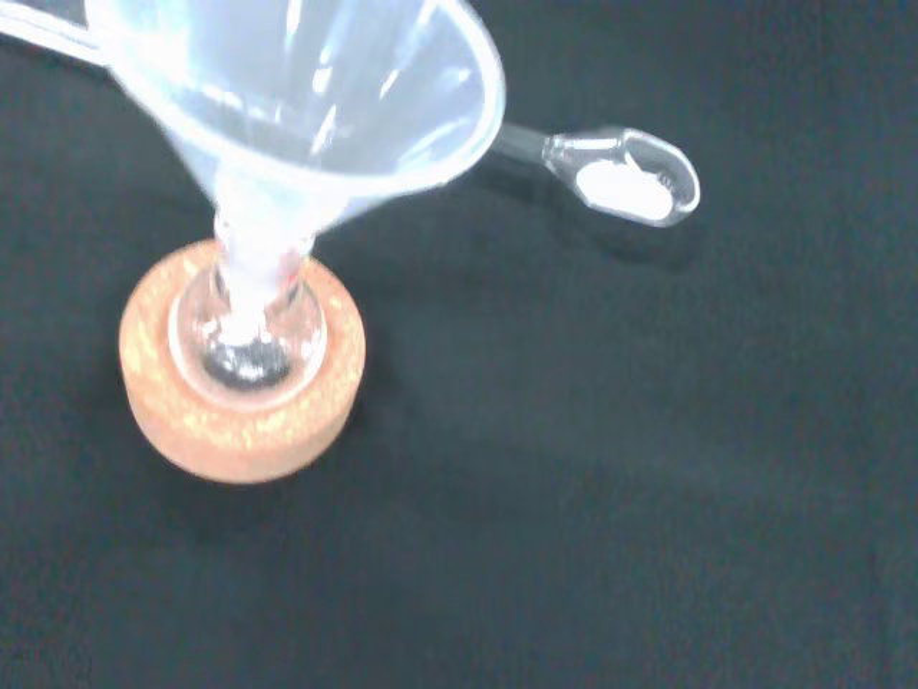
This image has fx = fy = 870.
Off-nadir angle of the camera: 30 deg
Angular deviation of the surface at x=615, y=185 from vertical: 48 deg
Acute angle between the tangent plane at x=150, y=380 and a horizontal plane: 8 deg
